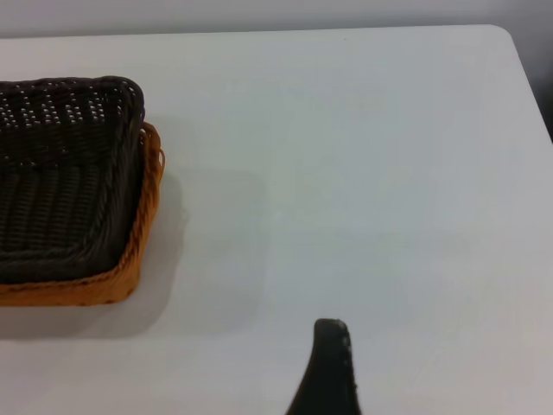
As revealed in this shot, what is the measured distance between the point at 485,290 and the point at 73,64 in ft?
1.85

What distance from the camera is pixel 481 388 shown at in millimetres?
453

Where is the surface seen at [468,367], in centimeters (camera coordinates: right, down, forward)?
(17.2, 13.6, 46.3)

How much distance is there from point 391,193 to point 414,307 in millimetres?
130

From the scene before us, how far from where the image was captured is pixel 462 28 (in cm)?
70.3

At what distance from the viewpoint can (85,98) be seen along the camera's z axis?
52.0 centimetres

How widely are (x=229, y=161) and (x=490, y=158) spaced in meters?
0.29

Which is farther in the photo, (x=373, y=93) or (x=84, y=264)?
(x=373, y=93)

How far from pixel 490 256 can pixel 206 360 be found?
0.956 feet

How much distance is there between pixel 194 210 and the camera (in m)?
0.56

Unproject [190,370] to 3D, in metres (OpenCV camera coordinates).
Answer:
(-0.072, 0.141, 0.470)

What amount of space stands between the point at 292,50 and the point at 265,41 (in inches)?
1.58

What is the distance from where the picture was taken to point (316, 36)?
705 mm

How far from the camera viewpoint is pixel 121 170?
440mm

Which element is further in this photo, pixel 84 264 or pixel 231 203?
pixel 231 203

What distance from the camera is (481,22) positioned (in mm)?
738

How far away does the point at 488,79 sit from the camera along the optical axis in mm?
652

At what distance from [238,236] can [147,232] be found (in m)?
0.11

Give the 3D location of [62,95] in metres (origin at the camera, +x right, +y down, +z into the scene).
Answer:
(-0.204, -0.114, 0.519)

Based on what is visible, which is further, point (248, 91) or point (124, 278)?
point (248, 91)

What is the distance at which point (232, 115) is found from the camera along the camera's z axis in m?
0.63
